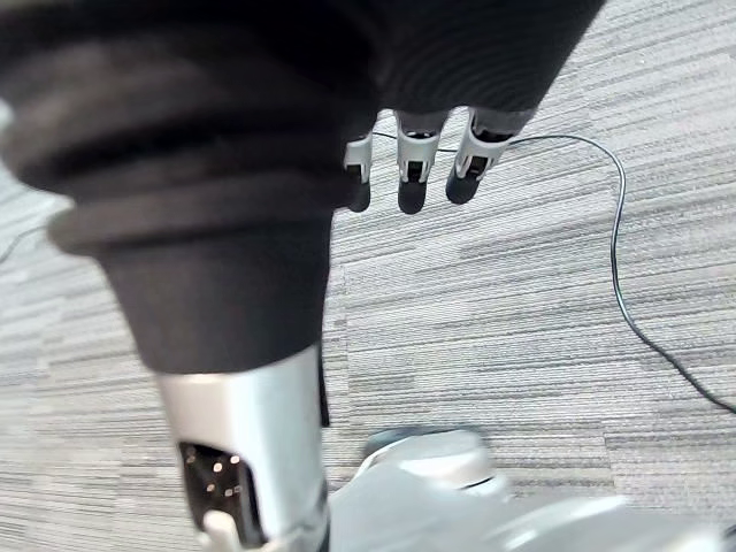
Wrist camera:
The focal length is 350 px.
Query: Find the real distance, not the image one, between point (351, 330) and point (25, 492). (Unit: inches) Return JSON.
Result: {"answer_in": 33.6}
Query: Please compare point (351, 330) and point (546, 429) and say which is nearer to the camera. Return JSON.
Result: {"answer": "point (546, 429)"}
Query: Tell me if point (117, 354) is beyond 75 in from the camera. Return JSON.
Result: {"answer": false}
